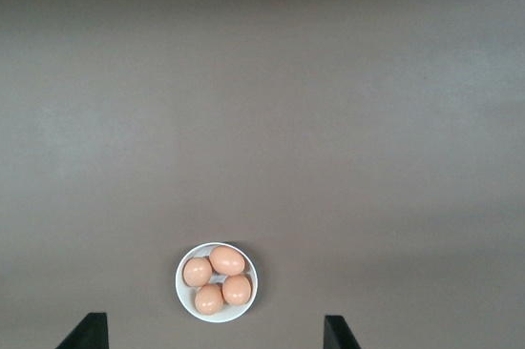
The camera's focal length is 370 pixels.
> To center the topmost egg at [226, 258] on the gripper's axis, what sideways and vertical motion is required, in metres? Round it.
0.01 metres to the left, then 0.08 metres down
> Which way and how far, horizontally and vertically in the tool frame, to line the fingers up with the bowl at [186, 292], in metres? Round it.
0.07 metres to the left, then 0.14 metres down
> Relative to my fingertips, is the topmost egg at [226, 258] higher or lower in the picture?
higher
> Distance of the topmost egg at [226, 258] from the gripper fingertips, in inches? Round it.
14 inches
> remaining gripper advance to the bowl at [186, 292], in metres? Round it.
0.36 metres
